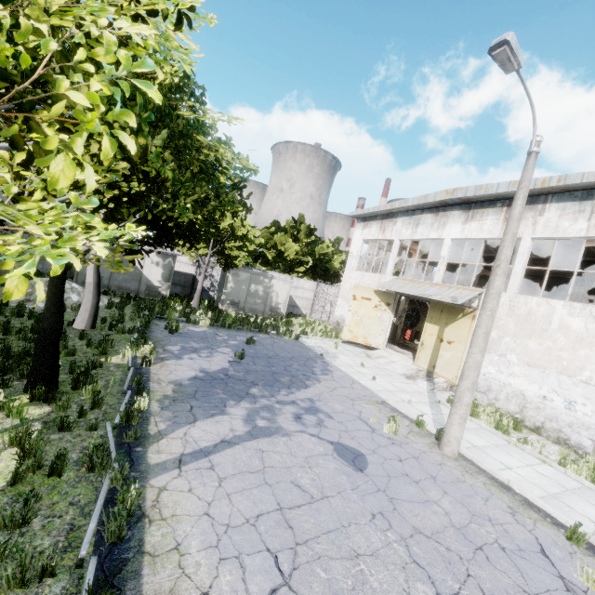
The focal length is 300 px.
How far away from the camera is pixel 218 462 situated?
589 cm

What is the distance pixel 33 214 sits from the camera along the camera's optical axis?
231cm

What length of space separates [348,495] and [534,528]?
13.2 feet

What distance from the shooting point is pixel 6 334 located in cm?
932

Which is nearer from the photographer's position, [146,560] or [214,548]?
[146,560]

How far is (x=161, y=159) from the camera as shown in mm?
4113

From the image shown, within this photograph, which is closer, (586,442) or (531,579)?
(531,579)

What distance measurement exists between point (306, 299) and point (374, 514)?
2439 centimetres

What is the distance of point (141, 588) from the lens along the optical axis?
3.46 metres

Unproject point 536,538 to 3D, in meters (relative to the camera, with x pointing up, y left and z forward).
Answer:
(-4.76, -4.72, 5.87)

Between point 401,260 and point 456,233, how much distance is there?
78.0ft

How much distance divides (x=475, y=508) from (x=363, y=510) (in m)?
2.79

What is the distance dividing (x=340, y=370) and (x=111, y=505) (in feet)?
36.1

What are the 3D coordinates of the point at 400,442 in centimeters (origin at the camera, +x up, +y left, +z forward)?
(-414, -292, 846)

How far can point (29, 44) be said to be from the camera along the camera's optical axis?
3393 millimetres

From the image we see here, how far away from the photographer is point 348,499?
5.71 metres

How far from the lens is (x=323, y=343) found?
64.1 ft

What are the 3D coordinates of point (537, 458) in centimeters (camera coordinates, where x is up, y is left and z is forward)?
(-519, -774, 958)

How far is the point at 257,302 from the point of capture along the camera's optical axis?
76.9 ft

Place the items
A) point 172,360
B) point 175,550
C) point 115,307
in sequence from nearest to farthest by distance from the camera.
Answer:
1. point 175,550
2. point 172,360
3. point 115,307

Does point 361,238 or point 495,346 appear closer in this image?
point 495,346

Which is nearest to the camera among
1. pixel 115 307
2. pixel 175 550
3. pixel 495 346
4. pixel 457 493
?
pixel 175 550

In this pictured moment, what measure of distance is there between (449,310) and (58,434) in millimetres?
16712
